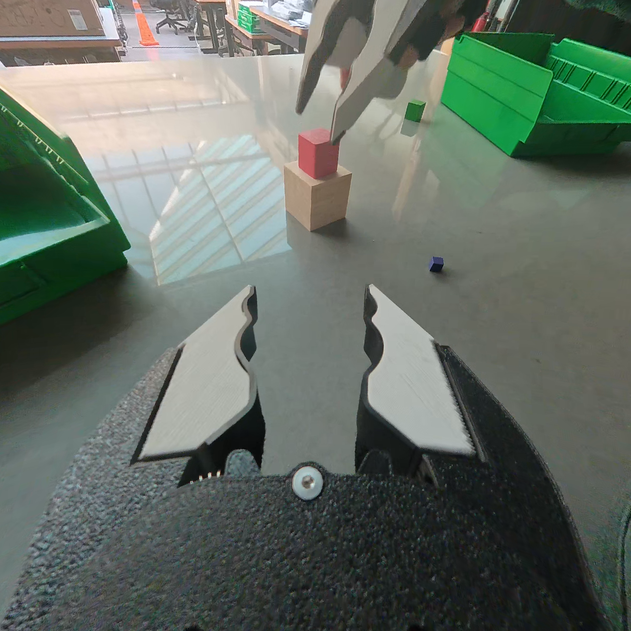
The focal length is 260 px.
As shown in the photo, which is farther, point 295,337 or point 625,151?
point 625,151

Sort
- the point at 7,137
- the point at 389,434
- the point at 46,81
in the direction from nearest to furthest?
the point at 389,434, the point at 7,137, the point at 46,81

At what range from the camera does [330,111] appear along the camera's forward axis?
50.8cm

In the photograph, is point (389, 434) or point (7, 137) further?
point (7, 137)

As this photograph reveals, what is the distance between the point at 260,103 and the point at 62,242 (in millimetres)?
490

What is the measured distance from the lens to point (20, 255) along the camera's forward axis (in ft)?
0.57

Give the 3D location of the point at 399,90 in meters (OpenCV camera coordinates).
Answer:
(0.070, -0.188, 0.222)

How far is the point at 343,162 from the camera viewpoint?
1.266ft

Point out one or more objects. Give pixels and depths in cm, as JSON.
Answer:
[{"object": "small green cube", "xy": [414, 110], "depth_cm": 48.3}, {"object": "tiny blue cube", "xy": [436, 264], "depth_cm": 25.2}, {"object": "red cube", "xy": [318, 153], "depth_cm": 24.0}, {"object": "grey table", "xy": [478, 341], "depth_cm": 21.3}, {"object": "larger plain wooden cube", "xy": [317, 199], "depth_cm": 26.3}]

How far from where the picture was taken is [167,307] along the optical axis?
0.721 ft

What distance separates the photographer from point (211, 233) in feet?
0.92

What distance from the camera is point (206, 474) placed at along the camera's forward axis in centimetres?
6.4

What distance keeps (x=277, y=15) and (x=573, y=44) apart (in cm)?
269.0

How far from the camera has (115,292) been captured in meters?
0.23

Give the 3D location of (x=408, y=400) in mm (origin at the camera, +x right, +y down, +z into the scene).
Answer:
(26, 24, 74)

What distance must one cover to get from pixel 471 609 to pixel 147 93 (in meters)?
0.76

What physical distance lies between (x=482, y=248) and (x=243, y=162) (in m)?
0.33

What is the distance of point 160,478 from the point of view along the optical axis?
0.184ft
